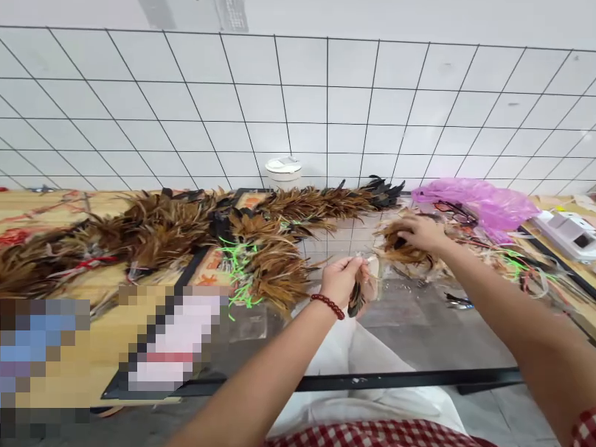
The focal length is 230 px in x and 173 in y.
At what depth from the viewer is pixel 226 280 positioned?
49.9 centimetres

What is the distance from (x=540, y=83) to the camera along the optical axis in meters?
0.400

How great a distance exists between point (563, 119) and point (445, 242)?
1.873ft

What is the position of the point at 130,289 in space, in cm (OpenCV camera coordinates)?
(-25.8, 13.7, 43.7)

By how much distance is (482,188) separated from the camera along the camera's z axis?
565 mm

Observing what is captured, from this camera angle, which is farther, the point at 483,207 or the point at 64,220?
the point at 64,220

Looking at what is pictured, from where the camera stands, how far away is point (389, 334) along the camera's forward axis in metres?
1.291

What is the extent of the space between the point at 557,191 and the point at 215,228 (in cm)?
108.4

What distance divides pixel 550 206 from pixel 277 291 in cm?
92.4

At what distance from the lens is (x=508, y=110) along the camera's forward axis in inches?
17.93

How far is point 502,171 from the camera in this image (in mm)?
612

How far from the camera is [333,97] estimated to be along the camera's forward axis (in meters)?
0.499

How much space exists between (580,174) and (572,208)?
0.150 m

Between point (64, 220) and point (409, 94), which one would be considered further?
point (64, 220)

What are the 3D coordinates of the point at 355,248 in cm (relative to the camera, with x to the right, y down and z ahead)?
(26.9, 15.5, 105.8)

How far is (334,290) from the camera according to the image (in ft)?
1.237

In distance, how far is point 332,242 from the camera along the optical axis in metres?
1.036

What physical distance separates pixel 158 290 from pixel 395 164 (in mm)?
661

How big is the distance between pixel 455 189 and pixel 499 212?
12.7cm

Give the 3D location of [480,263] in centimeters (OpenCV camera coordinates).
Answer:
(27.2, 7.9, 31.0)
